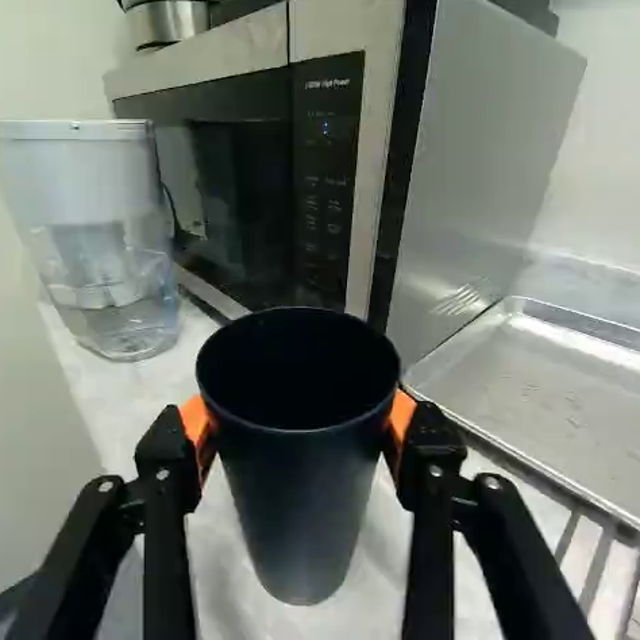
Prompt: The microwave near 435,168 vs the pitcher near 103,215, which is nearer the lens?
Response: The microwave.

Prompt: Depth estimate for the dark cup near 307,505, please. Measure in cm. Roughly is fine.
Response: 13 centimeters.

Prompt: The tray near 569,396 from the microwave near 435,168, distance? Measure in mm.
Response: 294 millimeters.

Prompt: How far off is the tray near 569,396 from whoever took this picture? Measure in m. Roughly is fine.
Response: 0.34 meters.

